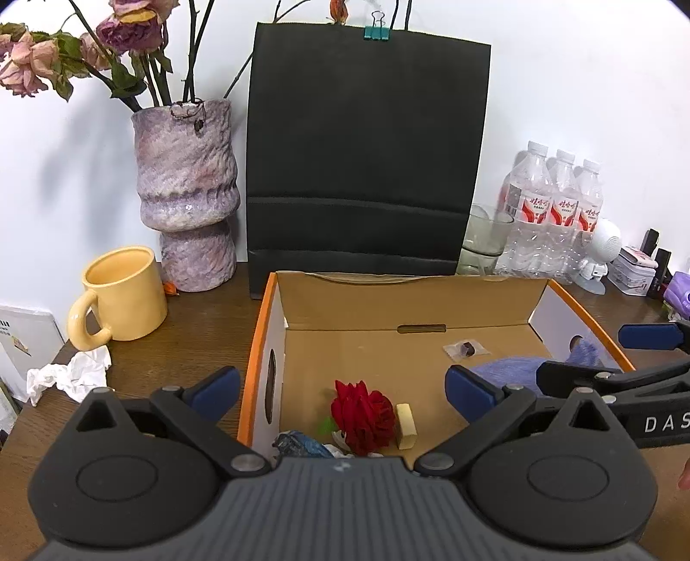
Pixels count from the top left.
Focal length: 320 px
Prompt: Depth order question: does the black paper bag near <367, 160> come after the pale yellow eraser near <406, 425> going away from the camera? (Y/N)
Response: Y.

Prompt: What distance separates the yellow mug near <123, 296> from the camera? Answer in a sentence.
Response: The camera is 28.3 cm from the yellow mug near <123, 296>.

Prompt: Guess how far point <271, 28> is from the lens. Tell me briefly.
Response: Close to 24.7 cm.

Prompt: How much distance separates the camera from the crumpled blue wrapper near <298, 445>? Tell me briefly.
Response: Estimated at 14.9 cm.

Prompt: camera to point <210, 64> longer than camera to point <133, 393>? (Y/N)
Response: Y.

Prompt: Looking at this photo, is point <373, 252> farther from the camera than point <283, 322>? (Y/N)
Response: Y.

